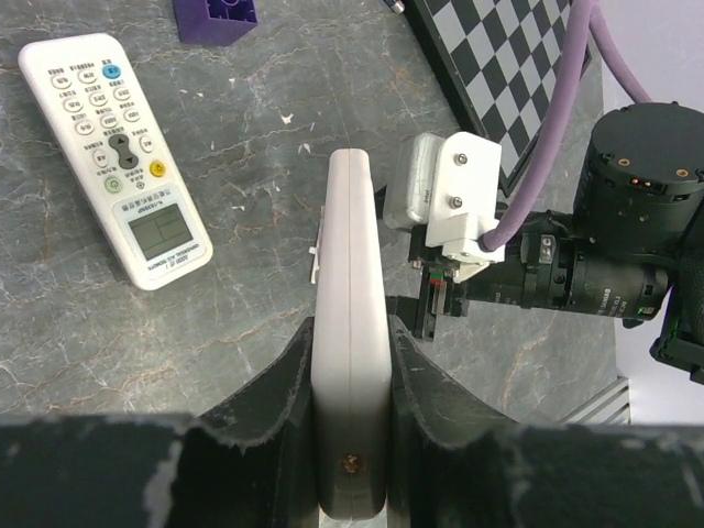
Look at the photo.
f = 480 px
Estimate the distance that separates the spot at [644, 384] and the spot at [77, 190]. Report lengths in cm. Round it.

84 centimetres

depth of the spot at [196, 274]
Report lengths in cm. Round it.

30 centimetres

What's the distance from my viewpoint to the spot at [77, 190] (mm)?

254 millimetres

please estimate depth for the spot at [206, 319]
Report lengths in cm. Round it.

30 centimetres

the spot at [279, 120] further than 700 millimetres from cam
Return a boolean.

false

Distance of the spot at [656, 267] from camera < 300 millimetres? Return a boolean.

true

